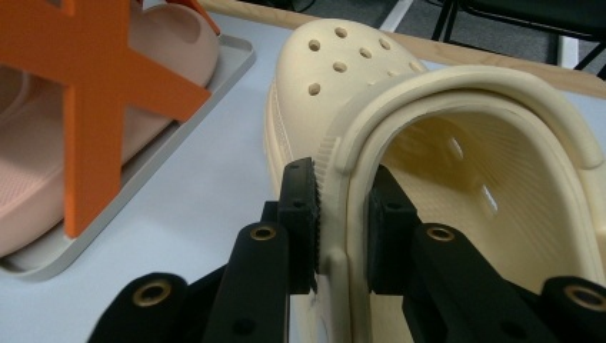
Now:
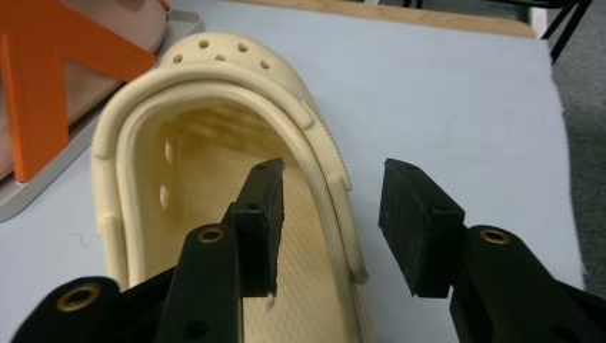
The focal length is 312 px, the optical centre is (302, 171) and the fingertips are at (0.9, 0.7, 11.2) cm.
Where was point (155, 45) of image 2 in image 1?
[207, 78]
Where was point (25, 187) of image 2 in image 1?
[73, 243]
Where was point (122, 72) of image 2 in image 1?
[175, 111]
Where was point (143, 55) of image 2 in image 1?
[197, 91]
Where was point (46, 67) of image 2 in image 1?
[107, 116]
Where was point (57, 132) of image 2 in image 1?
[110, 181]
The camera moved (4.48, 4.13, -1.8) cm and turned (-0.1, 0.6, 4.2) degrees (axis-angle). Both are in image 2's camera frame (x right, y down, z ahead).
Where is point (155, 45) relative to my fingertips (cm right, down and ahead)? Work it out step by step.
Same point in image 1: (207, 78)
Lens distortion: small
Corrected for the turn = (207, 78) rotated by (0.1, -0.6, -4.2) degrees = (197, 84)
Parallax in x = 197 - 155 = 42 px
Pixels from centre = 197 - 302 = -105 px
Depth = (focal length · move right - pixels from centre · move ahead) / parallax = (312 · 4.48 - (-105) · (-1.8)) / 42 = (1397.76 - 189) / 42 = 1208.76 / 42 = 28.8 cm
Right of the camera ≈ -13.7 cm
Down from the camera ≈ -11.8 cm
Offset = (right, down, depth) - fingertips = (-13.7, -11.8, 28.8) - (0.9, 0.7, 11.2) = (-14.6, -12.5, 17.6) cm
Would the fingertips close on that exact spot? no
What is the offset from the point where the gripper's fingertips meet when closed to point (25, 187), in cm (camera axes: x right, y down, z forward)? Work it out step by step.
Same point in image 1: (73, 243)
Lens distortion: small
Corrected for the turn = (73, 243) rotated by (0.1, -0.6, -4.2) degrees = (74, 260)
Parallax in y = 260 - 187 = 73 px
Pixels from centre = 260 - 171 = 89 px
Depth = (focal length · move down - pixels from centre · move ahead) / parallax = (312 · 4.13 - 89 · (-1.8)) / 73 = (1288.56 - (-160.2)) / 73 = 1448.76 / 73 = 19.8 cm
Right of the camera ≈ -17.8 cm
Down from the camera ≈ 1.1 cm
Offset = (right, down, depth) - fingertips = (-17.8, 1.1, 19.8) - (0.9, 0.7, 11.2) = (-18.7, 0.4, 8.6) cm
Would the fingertips close on that exact spot? no
